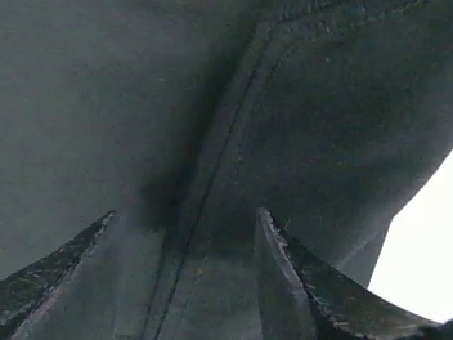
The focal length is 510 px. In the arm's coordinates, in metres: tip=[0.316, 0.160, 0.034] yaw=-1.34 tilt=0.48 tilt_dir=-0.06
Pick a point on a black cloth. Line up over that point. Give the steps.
Black cloth: pixel (35, 45)
Going straight down, the gripper lands at: (186, 214)
Gap right in the picture ~ -0.041 m
Gap up in the picture ~ 0.050 m
Picture right, in the arm's axes = (cos(yaw), sin(yaw)) = (cos(-1.34), sin(-1.34)) = (0.229, -0.973)
Picture up, in the arm's axes = (-sin(yaw), cos(yaw)) = (0.973, 0.229)
Move = gap right * picture right + gap up * picture up = -0.041 * (0.229, -0.973) + 0.050 * (0.973, 0.229) = (0.039, 0.051) m
New position = tip + move = (0.316, 0.160) + (0.039, 0.051) = (0.355, 0.211) m
Length of the move = sqrt(0.039**2 + 0.051**2) = 0.064 m
Already lined up (within 0.02 m)? 0.064 >= 0.02, so no
